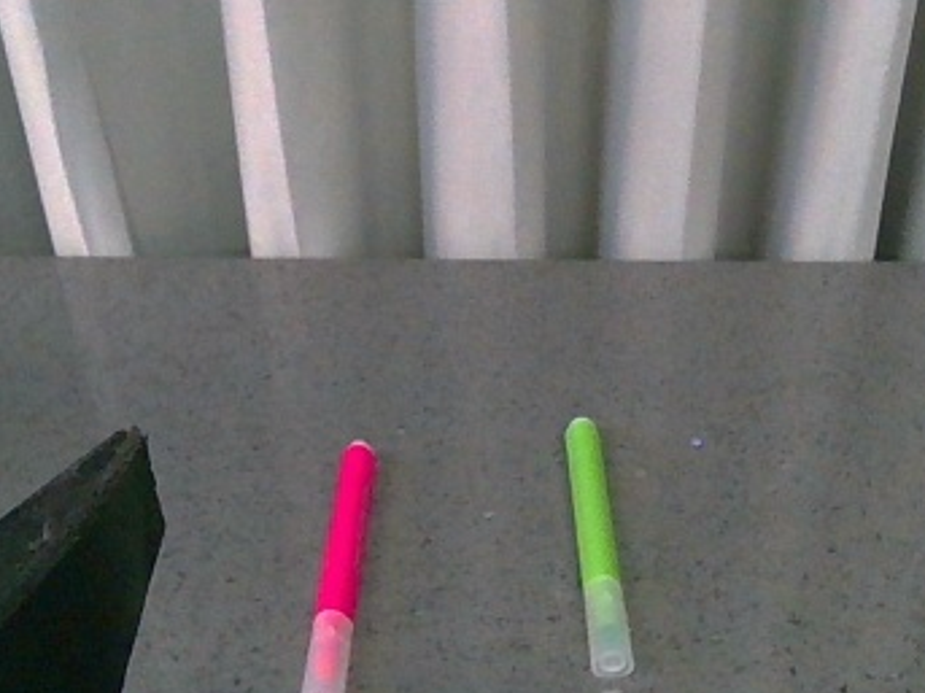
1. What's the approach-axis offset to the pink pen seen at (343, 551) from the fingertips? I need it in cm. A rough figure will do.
24 centimetres
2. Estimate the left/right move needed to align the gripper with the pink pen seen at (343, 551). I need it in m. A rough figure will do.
left: 0.07 metres
